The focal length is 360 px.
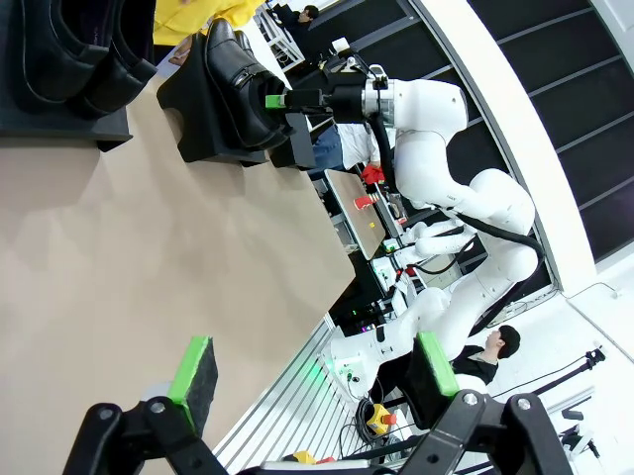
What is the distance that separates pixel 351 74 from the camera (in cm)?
56.9

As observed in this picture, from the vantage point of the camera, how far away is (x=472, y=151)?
161.73 inches

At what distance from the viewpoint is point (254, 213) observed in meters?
0.736

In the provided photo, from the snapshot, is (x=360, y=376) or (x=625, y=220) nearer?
(x=360, y=376)

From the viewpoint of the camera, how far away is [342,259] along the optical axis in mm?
1151

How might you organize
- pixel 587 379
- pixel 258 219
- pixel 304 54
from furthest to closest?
1. pixel 304 54
2. pixel 587 379
3. pixel 258 219

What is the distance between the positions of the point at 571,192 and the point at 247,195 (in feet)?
14.032

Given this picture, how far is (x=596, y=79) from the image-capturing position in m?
3.101

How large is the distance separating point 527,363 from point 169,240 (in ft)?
12.918

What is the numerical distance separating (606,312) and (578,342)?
54.4 centimetres

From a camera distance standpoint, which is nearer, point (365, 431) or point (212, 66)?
point (212, 66)

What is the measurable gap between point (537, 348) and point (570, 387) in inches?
34.76

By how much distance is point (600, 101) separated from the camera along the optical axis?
10.335ft

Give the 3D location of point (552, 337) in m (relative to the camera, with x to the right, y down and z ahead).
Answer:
(2.630, 1.062, 3.311)

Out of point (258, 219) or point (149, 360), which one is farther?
point (258, 219)

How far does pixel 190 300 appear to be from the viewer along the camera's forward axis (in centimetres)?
45.2

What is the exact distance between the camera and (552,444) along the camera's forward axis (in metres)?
0.072

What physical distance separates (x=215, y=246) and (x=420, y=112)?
40.2cm

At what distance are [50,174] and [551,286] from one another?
16.034ft

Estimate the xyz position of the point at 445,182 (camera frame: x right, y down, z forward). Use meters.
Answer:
(0.212, -0.100, 0.562)

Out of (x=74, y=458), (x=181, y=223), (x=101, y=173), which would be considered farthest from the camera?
(x=181, y=223)

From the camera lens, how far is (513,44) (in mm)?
3437

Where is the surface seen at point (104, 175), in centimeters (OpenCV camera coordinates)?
(-26.7, -8.5, 39.3)
